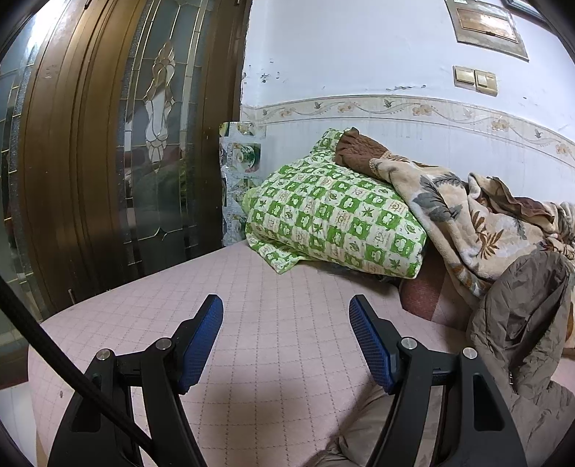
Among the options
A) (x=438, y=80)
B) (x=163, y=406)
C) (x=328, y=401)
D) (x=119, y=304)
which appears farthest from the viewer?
(x=438, y=80)

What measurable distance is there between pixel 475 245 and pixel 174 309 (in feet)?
2.10

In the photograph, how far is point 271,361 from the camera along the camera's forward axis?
12.06 inches

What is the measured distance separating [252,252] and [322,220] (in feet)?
0.83

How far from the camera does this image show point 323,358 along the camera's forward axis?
1.043ft

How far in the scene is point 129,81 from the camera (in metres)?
0.55

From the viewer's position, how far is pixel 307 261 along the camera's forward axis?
0.62m

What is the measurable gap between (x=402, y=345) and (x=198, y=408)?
10.93 inches

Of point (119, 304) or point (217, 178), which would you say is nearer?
point (119, 304)

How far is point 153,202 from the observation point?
785 mm

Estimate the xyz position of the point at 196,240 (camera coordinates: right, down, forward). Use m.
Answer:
(-0.424, 0.031, 0.988)

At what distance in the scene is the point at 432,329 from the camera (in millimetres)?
389

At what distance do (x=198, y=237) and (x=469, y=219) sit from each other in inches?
40.37

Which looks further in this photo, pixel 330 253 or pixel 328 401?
pixel 330 253

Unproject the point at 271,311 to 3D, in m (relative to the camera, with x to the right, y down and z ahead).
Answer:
(-0.032, 0.155, 0.428)

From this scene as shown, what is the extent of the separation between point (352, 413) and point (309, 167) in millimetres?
611

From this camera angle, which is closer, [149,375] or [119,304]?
[149,375]

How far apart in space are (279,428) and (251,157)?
0.89m

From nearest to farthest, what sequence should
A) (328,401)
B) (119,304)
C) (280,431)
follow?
(280,431)
(328,401)
(119,304)

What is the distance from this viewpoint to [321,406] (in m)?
0.23

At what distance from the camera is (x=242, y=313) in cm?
41.4

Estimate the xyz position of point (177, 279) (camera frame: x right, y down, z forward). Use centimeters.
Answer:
(-27.6, 11.5, 51.2)

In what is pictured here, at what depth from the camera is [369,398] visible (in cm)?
21.1
